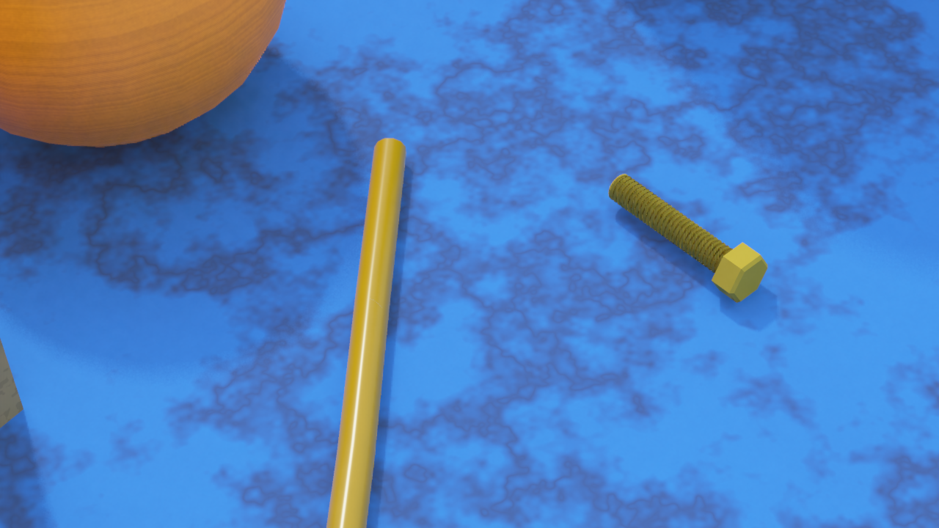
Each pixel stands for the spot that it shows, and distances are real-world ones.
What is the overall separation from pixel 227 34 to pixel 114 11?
0.024 m

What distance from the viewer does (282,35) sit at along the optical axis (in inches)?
15.44

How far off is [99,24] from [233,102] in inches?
2.38

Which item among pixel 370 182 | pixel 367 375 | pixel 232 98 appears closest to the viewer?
pixel 367 375

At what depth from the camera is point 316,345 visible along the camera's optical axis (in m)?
0.328

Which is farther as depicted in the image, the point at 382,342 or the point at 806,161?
the point at 806,161

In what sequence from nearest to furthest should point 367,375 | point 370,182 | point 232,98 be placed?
1. point 367,375
2. point 370,182
3. point 232,98

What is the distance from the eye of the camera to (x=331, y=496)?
29.9 centimetres

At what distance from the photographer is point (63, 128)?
1.109 feet

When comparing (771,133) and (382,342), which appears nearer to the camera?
(382,342)

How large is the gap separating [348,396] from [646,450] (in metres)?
0.054

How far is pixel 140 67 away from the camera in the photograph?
0.327m

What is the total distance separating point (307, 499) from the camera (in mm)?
304

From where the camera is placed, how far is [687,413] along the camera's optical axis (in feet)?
1.033

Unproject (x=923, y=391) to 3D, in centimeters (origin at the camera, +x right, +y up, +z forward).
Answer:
(8.2, -2.3, 31.7)

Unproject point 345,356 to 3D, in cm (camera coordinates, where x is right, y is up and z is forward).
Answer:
(-2.3, -1.7, 32.6)

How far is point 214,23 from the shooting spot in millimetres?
331

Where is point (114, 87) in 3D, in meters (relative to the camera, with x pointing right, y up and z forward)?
(-0.067, 0.033, 0.329)

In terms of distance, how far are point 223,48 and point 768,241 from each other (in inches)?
4.42

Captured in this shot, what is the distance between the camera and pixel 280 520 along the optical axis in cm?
30.1

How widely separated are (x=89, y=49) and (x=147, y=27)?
0.037ft

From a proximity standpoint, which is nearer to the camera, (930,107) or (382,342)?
(382,342)

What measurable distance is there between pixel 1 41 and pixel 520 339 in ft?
0.362
